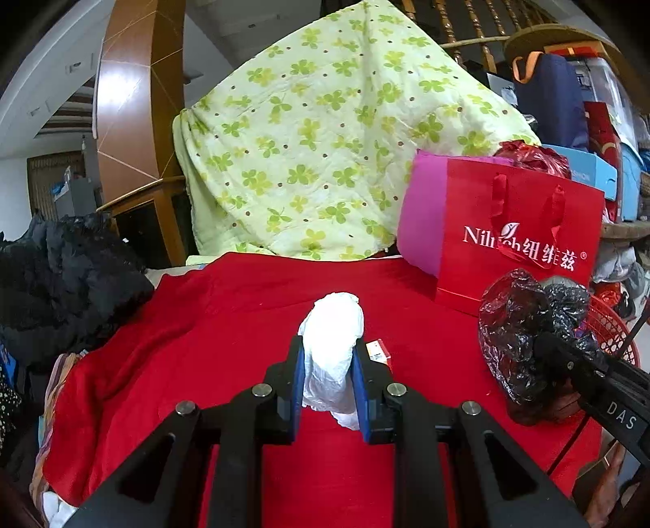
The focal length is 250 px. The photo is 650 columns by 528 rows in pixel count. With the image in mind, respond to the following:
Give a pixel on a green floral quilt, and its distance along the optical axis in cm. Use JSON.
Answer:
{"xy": [317, 142], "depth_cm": 98.8}

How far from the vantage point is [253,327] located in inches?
22.97

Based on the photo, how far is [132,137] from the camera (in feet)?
2.360

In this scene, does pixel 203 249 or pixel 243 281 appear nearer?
pixel 243 281

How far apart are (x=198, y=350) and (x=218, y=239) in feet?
2.344

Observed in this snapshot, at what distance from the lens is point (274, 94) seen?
898mm

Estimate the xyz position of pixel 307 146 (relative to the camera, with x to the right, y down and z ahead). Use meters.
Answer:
(-0.076, -0.587, 0.991)

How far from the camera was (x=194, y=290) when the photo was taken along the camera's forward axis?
0.679m

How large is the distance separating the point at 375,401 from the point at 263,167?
3.618ft

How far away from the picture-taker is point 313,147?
0.996 metres

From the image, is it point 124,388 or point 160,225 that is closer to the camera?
point 124,388

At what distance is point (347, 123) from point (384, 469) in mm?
1176

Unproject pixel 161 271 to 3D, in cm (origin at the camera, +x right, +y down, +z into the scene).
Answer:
(-68.8, -3.2, 89.5)

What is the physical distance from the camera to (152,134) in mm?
736

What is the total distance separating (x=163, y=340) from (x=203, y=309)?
0.159 m

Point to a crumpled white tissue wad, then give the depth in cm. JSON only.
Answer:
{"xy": [330, 325], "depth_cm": 11.2}

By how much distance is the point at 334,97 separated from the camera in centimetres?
91.0

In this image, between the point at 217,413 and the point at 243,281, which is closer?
the point at 217,413

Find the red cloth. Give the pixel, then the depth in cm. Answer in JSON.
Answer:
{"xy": [203, 325], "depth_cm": 61.6}

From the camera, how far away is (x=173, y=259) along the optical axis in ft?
3.211
